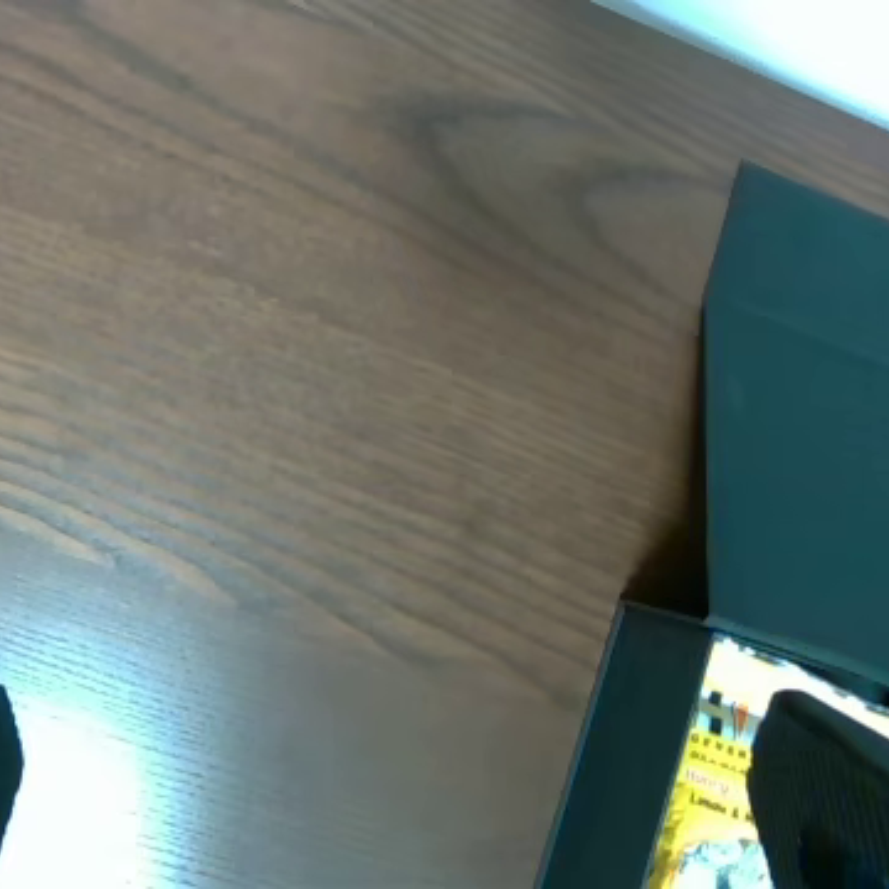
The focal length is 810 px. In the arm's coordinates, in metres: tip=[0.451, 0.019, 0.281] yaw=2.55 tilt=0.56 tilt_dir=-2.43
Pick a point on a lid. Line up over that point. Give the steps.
Lid: pixel (885, 566)
Where the gripper would land: (275, 565)
Offset right in the image ~ 0.275 m
Offset up in the image ~ 0.004 m
Image right, in the arm's axes = (cos(yaw), sin(yaw)) = (cos(2.55), sin(2.55)) = (-0.830, 0.558)
Image up, in the arm's axes = (-sin(yaw), cos(yaw)) = (-0.558, -0.830)
Move = offset right * image right + offset up * image up = 0.275 * (-0.830, 0.558) + 0.004 * (-0.558, -0.830) = (-0.230, 0.150) m
New position = tip + move = (0.451, 0.019) + (-0.230, 0.150) = (0.221, 0.169) m
Length of the move = sqrt((-0.230)**2 + 0.150**2) = 0.275 m
Lined up already (within 0.02 m)? 0.275 >= 0.02, so no
